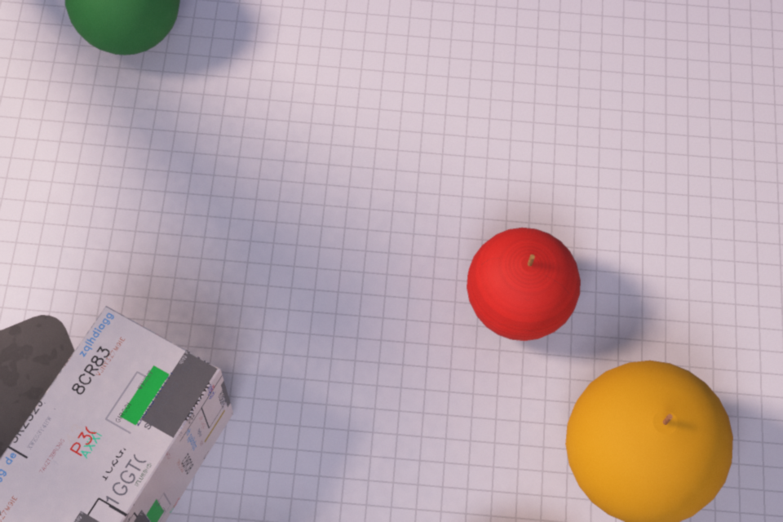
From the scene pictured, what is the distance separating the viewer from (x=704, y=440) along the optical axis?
0.643 metres

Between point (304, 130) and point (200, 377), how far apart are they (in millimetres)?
201

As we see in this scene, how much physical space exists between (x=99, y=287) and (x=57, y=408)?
123 millimetres

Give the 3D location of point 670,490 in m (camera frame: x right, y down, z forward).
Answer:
(0.136, 0.111, 0.640)

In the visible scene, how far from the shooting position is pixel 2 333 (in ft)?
2.398

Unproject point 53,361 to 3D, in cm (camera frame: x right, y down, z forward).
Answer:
(-18.6, 5.5, 72.5)

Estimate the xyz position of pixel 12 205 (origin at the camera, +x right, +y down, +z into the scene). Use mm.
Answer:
(-219, -32, 761)

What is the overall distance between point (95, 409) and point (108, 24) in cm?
23.8

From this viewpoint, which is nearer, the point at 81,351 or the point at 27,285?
the point at 81,351

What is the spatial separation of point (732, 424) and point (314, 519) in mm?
234

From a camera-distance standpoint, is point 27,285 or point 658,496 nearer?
point 658,496

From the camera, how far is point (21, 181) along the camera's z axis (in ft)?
2.516

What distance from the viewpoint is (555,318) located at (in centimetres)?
70.0

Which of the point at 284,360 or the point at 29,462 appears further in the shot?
the point at 284,360

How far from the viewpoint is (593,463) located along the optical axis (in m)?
0.652

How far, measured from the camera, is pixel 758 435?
721 mm

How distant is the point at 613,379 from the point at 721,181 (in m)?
0.179

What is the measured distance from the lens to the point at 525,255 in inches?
27.40

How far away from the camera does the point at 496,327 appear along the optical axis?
70.7 cm

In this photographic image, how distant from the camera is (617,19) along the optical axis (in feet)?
2.695

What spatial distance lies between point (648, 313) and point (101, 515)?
32.2 centimetres
